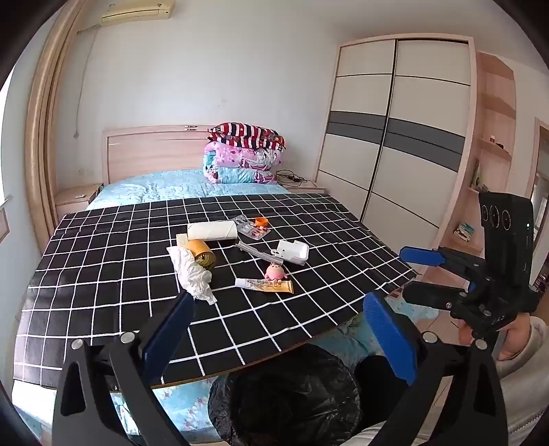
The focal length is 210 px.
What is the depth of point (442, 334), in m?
1.085
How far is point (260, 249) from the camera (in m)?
0.416
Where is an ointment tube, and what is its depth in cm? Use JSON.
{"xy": [264, 285], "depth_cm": 32.3}
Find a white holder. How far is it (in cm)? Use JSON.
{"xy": [292, 252], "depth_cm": 39.8}
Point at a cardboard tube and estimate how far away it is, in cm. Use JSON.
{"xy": [213, 231], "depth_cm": 39.2}
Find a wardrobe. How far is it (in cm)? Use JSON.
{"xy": [395, 137], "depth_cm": 158.2}
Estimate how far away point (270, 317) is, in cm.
27.5
